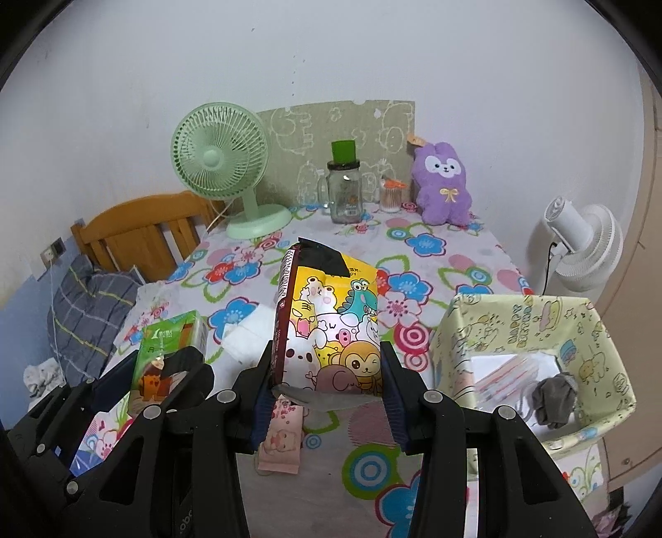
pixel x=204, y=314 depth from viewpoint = 38 cm
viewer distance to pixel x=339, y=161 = 49 cm
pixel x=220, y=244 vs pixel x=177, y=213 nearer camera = pixel x=220, y=244
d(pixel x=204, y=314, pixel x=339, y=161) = 40 cm
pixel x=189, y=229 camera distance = 74 cm
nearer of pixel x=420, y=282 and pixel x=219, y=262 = pixel x=420, y=282
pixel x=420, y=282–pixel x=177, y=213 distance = 74 cm
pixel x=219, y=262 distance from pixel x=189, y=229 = 36 cm
